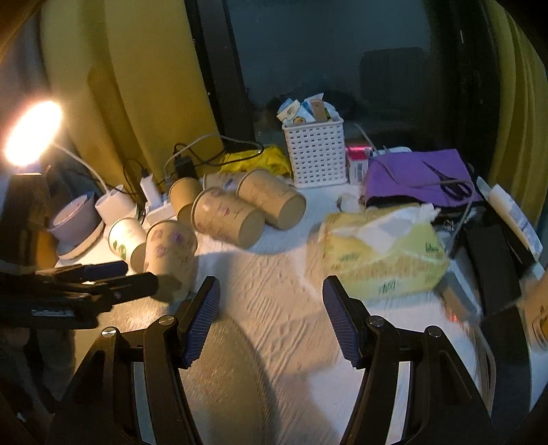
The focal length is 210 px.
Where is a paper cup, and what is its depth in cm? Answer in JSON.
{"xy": [284, 206], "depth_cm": 26.4}
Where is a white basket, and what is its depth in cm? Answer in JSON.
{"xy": [314, 145], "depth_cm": 32.6}
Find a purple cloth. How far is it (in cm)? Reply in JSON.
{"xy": [408, 167], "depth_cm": 29.2}
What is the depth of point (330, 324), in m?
0.17
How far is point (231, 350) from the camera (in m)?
0.17
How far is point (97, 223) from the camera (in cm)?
38.5
